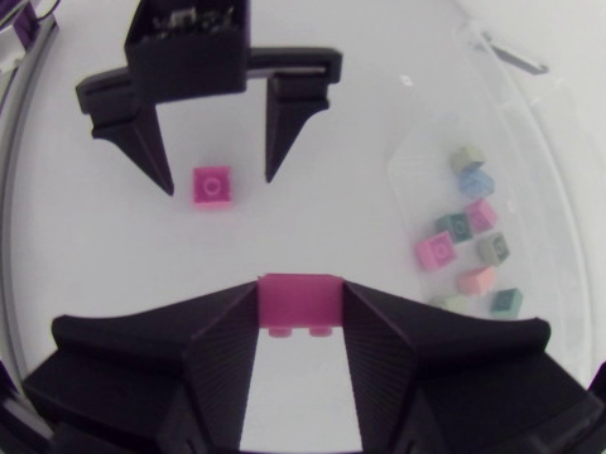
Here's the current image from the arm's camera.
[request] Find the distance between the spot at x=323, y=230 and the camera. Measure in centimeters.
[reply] 25.5 cm.
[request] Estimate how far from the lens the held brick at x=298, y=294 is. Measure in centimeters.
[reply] 9.8 cm.
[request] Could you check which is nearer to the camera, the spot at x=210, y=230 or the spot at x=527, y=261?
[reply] The spot at x=527, y=261.
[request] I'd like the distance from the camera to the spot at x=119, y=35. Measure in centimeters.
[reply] 25.6 cm.
